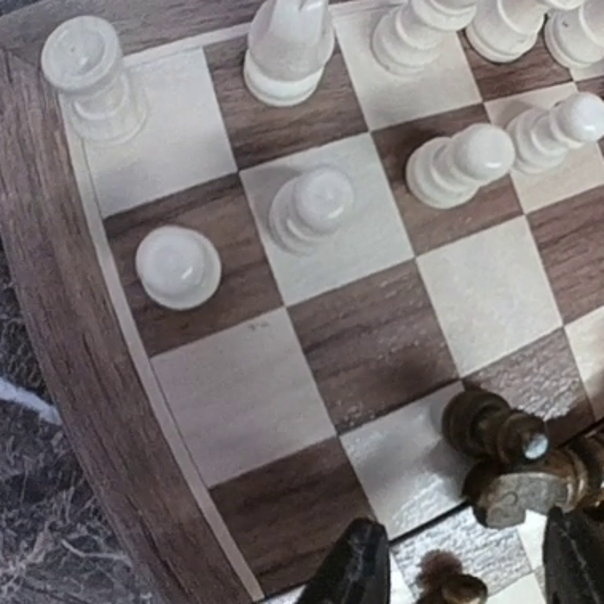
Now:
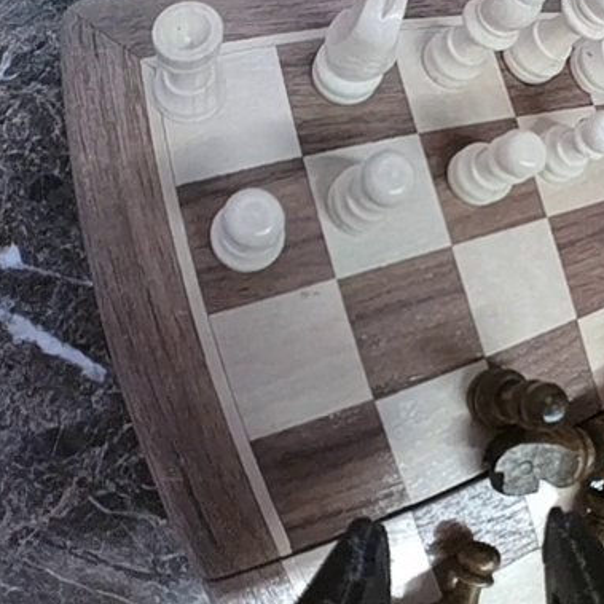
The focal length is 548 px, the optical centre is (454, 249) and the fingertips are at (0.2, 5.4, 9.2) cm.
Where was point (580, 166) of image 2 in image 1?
[559, 155]
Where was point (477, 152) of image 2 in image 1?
[435, 150]
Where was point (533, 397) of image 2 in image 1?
[510, 432]
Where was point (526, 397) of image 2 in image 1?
[503, 431]
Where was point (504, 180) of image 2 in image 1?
[465, 183]
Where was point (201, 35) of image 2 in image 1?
[95, 55]
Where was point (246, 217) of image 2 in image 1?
[159, 263]
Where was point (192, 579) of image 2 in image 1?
out of view
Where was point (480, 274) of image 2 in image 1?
[449, 286]
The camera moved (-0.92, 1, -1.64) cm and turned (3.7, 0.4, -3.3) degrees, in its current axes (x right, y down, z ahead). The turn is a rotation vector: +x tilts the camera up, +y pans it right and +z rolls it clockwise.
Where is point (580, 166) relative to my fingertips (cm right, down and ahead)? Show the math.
In image 1: (559, 155)
Lens distortion: small
Without the rotation = (559, 155) rotated by (-3.7, -0.4, 3.3) degrees = (558, 197)
Disparity in y = 197 − 166 = 31 px
Pixels from centre = 197 − 249 = -52 px
Depth = (focal length × move down − pixels from centre × move ahead) / disparity = (548 × 1 − (-52) × (-1.64)) / 31 = (548 − 85.28) / 31 = 462.72 / 31 = 14.9 cm
Right of the camera = (x − centre x) × depth / focal length = (580 − 454) × 14.9 / 548 = 3.4 cm
Down from the camera = (y − centre y) × depth / focal length = (166 − 249) × 14.9 / 548 = -2.3 cm
From the fingertips = (right, down, depth) − fingertips = (3.4, -2.3, 14.9) − (0.2, 5.4, 9.2) = (3.2, -7.7, 5.7) cm
If I closed now, would that point be between the fingertips? no
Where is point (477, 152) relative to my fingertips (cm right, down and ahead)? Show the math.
In image 1: (435, 150)
Lens distortion: small
Without the rotation = (435, 150) rotated by (-3.7, -0.4, 3.3) degrees = (436, 185)
Disparity in x = 436 − 477 = -41 px
Pixels from centre = 436 − 454 = -18 px
Depth = (focal length × move right − pixels from centre × move ahead) / disparity = (548 × (-0.92) − (-18) × (-1.64)) / (-41) = (-504.16 − 29.52) / (-41) = -533.68 / (-41) = 13.0 cm
Right of the camera = (x − centre x) × depth / focal length = (477 − 454) × 13.0 / 548 = 0.5 cm
Down from the camera = (y − centre y) × depth / focal length = (152 − 249) × 13.0 / 548 = -2.3 cm
From the fingertips = (right, down, depth) − fingertips = (0.5, -2.3, 13.0) − (0.2, 5.4, 9.2) = (0.3, -7.7, 3.8) cm
If I closed now, would that point be between the fingertips? no
